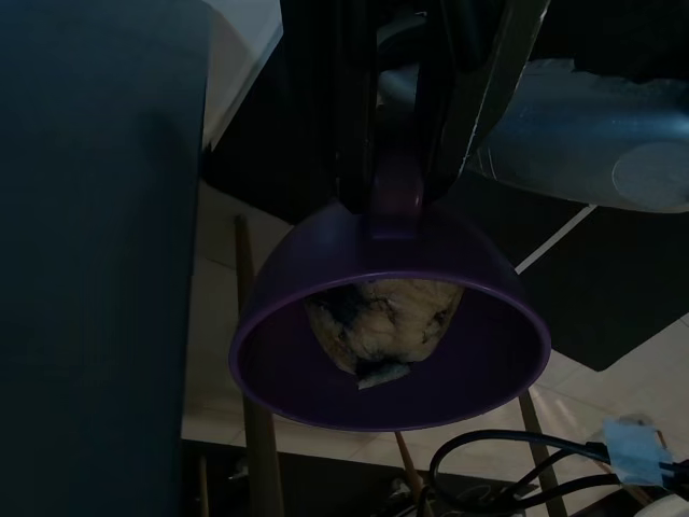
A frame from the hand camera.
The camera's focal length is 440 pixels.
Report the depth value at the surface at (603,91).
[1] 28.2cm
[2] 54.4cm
1
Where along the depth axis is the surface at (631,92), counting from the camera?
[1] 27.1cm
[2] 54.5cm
1
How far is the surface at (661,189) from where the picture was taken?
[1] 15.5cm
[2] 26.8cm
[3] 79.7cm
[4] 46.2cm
2
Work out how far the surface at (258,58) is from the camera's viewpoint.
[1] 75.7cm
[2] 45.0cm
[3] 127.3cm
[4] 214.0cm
1
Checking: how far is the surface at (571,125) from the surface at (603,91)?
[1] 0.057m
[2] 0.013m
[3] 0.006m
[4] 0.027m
4
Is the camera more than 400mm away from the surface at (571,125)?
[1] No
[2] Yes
1
